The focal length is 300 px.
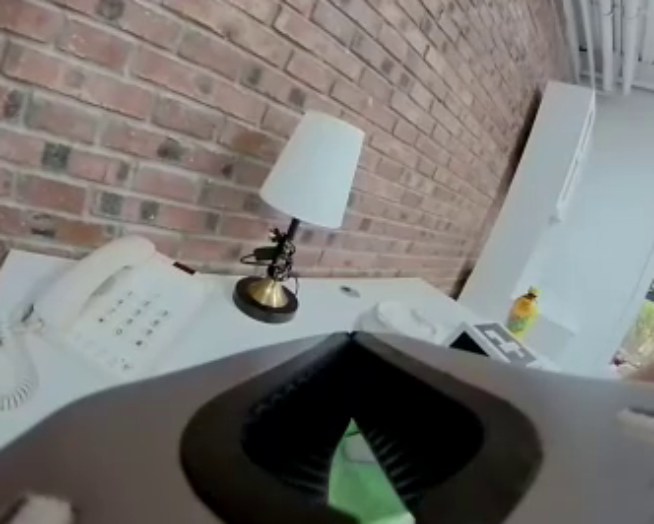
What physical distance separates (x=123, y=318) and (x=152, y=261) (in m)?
0.119

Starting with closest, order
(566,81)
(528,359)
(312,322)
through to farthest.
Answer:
(528,359) < (312,322) < (566,81)

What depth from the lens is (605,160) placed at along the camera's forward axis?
71.48 inches

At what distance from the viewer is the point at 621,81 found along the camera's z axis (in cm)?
145.8

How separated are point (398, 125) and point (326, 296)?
1.651ft

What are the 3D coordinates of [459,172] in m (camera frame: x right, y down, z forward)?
(0.540, -0.349, 1.087)

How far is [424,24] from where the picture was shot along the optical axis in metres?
0.603

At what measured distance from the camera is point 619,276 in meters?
1.859

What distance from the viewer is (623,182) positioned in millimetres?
1751

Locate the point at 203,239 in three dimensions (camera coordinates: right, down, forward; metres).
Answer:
(-0.247, -0.039, 0.583)

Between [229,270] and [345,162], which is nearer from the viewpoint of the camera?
[345,162]

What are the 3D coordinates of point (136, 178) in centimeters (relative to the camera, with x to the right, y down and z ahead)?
(-32.3, -12.6, 44.7)

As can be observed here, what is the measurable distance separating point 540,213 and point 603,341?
1.707m

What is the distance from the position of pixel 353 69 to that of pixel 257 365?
66.6 centimetres

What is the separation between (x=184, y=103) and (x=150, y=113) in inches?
2.26

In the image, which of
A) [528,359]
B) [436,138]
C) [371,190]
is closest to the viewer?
[528,359]

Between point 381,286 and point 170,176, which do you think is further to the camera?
point 381,286

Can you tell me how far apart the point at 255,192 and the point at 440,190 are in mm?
749

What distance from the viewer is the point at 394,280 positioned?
1.059 meters

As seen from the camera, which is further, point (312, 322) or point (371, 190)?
point (371, 190)

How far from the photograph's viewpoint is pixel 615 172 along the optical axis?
5.845 feet

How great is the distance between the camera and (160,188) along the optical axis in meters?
0.480

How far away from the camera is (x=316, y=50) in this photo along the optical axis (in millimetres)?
494
